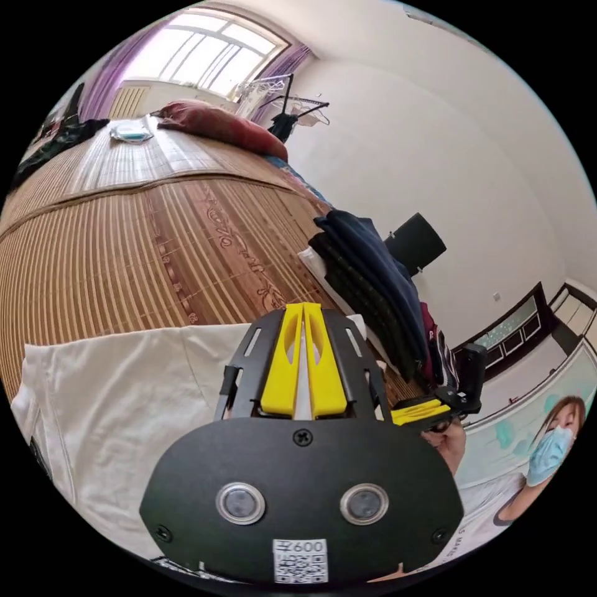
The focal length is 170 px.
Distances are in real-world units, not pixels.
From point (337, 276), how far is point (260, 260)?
14.9cm

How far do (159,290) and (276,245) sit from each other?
0.24 metres

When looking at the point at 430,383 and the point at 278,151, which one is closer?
the point at 430,383

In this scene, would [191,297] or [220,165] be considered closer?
[191,297]

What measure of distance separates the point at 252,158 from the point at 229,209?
0.60m

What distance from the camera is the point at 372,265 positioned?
0.32 metres

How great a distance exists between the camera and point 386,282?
314 millimetres

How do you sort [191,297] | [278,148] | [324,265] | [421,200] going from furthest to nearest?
[421,200], [278,148], [324,265], [191,297]

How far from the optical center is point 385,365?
14.65 inches

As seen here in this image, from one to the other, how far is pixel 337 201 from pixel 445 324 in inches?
105.48

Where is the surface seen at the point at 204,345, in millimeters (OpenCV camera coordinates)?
(-124, 50, 198)

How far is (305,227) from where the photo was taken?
1.550 feet

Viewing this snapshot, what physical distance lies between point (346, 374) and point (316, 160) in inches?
139.78

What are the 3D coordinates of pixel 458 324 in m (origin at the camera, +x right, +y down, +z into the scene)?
(2.515, 0.301, 2.145)

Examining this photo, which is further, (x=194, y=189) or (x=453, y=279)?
(x=453, y=279)

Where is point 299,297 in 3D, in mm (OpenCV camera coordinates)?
(-5, -15, 314)

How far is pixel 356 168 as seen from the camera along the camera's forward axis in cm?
225.5

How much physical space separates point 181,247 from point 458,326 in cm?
336.4

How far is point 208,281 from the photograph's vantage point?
234 millimetres

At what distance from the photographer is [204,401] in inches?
6.36

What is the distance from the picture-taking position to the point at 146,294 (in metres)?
0.18

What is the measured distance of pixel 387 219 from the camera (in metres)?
2.31

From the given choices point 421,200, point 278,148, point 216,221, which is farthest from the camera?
point 421,200
